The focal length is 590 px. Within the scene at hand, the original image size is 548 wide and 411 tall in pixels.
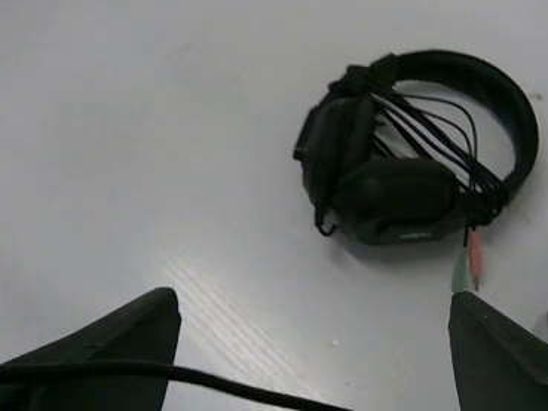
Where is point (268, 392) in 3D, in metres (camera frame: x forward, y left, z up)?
(0.396, 0.004, -0.128)

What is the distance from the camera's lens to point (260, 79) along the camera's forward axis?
1.745ft

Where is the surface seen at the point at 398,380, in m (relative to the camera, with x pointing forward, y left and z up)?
(0.385, -0.085, -0.119)

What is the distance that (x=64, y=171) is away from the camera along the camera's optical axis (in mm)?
515

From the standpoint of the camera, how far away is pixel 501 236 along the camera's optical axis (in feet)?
1.387

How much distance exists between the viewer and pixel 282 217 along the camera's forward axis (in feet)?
1.510

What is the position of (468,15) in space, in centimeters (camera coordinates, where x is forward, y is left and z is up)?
(53.2, -18.1, 17.7)

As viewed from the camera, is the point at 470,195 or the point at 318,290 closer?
the point at 470,195

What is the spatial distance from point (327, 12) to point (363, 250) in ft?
0.822

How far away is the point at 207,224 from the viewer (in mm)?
468

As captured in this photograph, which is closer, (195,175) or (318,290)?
(318,290)

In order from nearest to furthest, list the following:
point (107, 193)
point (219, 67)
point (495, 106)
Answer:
point (495, 106), point (107, 193), point (219, 67)

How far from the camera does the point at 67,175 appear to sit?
1.682ft

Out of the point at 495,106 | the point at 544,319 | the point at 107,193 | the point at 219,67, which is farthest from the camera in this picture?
the point at 219,67

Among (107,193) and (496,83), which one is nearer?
(496,83)

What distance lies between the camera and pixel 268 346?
412 mm

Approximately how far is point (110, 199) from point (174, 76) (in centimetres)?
13.3

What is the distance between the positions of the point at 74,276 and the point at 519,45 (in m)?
0.424

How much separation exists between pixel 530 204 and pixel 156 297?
1.216 feet

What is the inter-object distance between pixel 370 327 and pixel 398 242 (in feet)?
0.208

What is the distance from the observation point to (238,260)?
449 millimetres

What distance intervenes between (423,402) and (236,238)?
0.185m

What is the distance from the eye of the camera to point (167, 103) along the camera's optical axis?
1.755 feet
